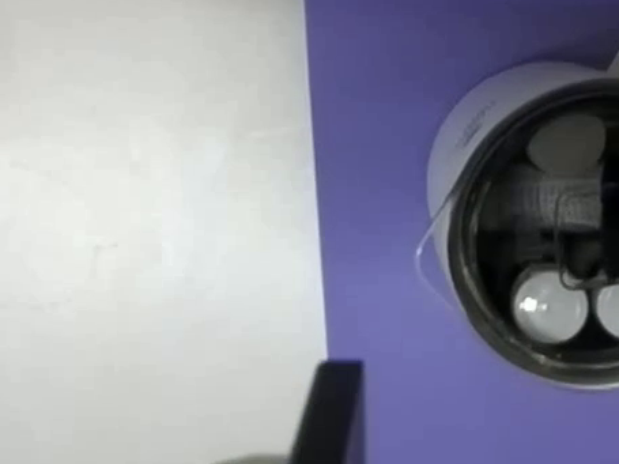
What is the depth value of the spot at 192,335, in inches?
14.9 in
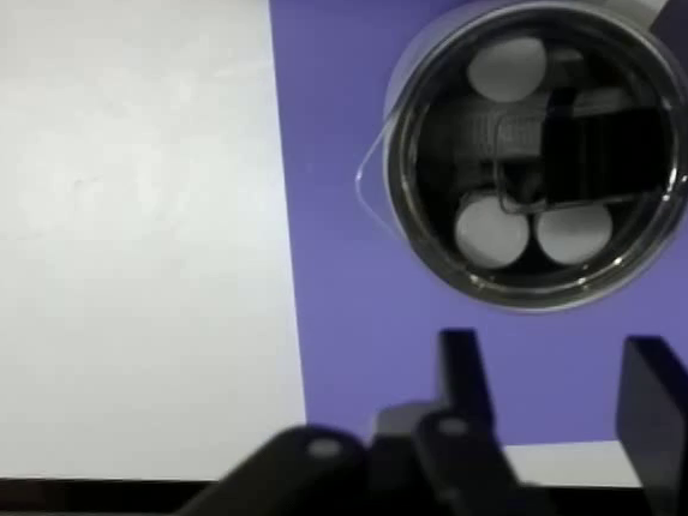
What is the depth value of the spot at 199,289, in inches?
14.2 in
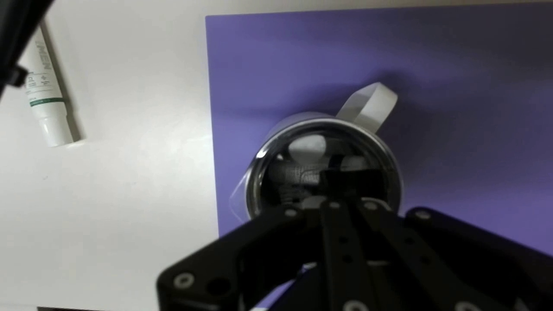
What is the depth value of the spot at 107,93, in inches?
10.5 in
